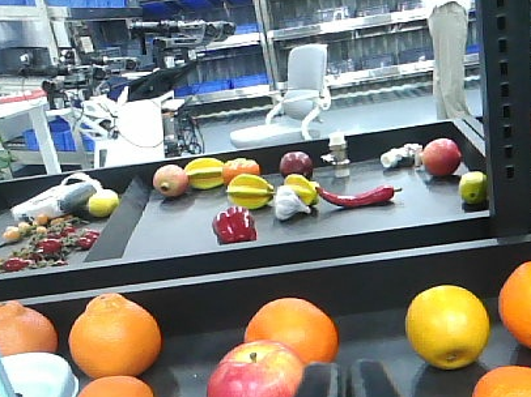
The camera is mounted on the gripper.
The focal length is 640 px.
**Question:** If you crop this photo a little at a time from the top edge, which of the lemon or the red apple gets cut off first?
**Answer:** the lemon

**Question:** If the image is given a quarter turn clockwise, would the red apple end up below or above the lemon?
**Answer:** above

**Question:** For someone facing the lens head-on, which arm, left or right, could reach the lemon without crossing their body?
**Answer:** left

